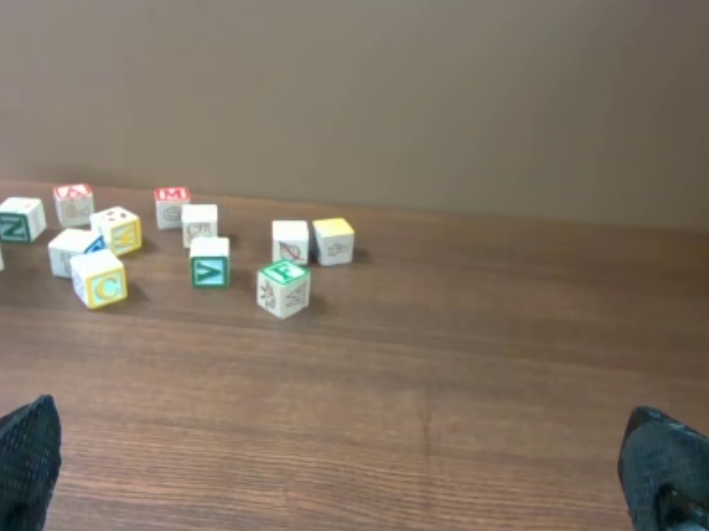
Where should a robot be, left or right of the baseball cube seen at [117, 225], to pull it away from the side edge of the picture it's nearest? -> right
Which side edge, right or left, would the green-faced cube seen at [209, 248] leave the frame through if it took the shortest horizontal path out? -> left
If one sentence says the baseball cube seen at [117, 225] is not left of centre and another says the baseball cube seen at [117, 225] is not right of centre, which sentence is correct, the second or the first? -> the second
